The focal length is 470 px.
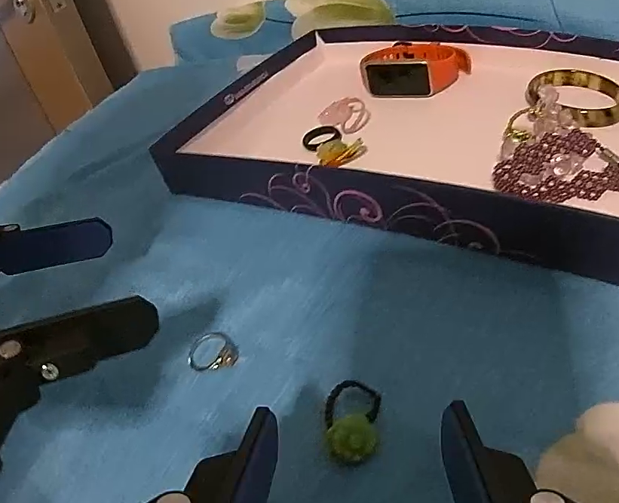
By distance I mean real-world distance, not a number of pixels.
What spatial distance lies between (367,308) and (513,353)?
0.183ft

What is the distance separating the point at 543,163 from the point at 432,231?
0.207 feet

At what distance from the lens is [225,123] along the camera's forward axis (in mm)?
301

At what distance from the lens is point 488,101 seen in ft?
0.829

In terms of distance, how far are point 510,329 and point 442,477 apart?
56mm

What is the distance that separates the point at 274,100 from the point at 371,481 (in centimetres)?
27.9

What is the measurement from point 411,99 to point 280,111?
9.2 centimetres

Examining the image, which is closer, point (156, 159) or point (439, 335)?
point (439, 335)

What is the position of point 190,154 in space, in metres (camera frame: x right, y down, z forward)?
(-0.064, -0.052, 0.238)

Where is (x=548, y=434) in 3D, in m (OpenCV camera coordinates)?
(0.069, 0.052, 0.113)

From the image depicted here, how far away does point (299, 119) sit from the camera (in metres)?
0.297

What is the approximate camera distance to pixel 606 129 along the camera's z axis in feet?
0.677

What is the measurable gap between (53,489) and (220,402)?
3.27 inches

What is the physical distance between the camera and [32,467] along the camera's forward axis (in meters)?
0.157

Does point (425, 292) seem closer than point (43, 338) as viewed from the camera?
No

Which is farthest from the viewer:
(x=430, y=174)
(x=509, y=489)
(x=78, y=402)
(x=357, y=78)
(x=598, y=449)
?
(x=357, y=78)

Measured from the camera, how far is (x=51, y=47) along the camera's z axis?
1.749 feet

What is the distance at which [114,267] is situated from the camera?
23.9 centimetres

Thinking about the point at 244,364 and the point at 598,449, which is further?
the point at 244,364

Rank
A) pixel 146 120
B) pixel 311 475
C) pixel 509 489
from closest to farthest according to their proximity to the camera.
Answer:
pixel 509 489 → pixel 311 475 → pixel 146 120

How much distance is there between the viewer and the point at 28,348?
117mm

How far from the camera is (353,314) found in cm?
16.8

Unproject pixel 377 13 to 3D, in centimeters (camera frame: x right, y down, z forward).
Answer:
(5.8, -22.6, 39.3)
